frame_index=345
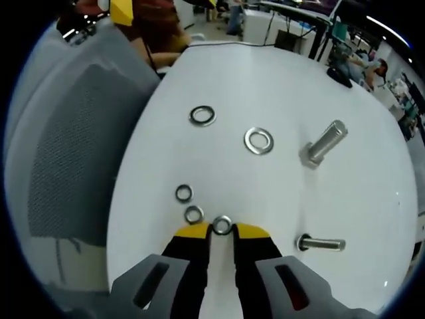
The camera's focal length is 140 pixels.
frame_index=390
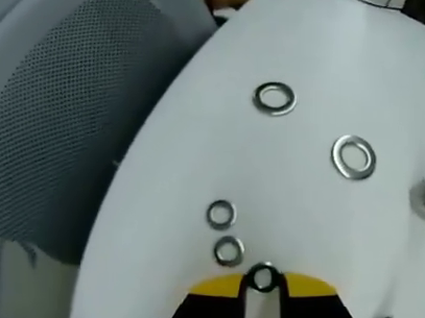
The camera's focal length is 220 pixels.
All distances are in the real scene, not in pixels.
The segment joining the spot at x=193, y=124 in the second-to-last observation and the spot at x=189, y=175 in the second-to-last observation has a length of 6.8 centimetres.
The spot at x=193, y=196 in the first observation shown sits 13.5 centimetres from the camera.
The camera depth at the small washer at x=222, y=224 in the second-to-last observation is 12.4 centimetres.
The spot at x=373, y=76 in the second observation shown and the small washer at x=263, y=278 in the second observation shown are 21.0 centimetres apart.
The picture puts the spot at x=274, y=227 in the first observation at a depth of 12.1 centimetres.
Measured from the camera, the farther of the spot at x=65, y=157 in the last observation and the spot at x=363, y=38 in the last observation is the spot at x=363, y=38 in the last observation.
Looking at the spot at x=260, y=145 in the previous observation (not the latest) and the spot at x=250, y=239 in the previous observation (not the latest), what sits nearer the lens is the spot at x=250, y=239 in the previous observation (not the latest).
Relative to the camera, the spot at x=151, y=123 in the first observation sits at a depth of 17.6 centimetres.
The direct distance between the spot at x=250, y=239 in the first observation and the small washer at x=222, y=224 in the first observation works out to 4.6 centimetres.
